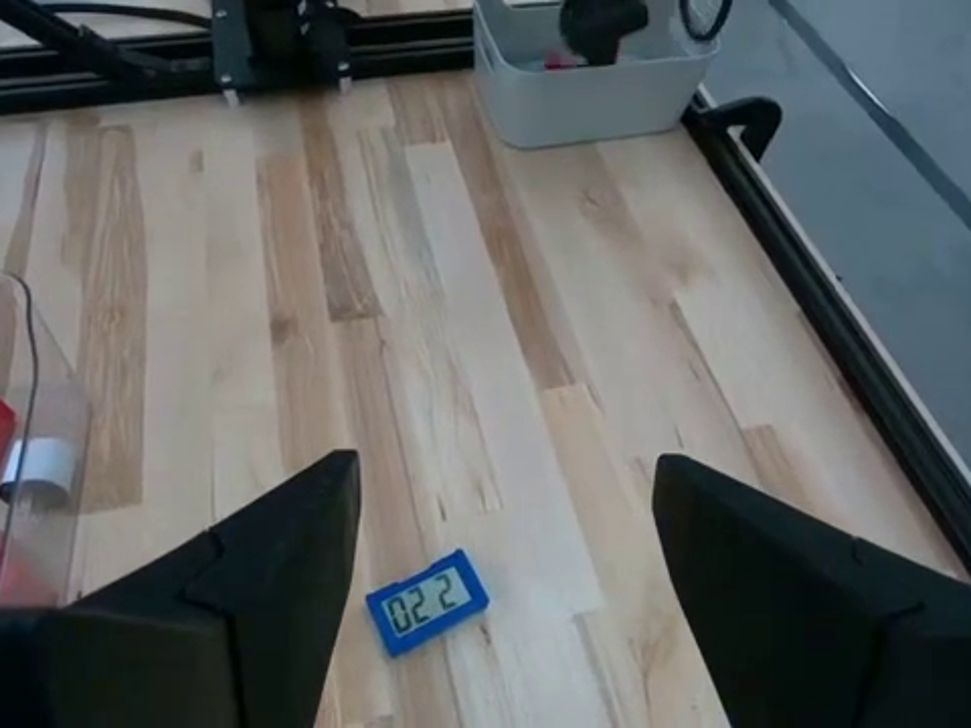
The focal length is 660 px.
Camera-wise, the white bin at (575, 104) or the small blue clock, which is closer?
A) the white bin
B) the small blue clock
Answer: B)
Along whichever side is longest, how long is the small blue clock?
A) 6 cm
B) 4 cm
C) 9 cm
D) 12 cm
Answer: A)
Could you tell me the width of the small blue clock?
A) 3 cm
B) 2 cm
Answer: A)
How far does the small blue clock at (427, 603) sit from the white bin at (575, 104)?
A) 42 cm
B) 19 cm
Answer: A)
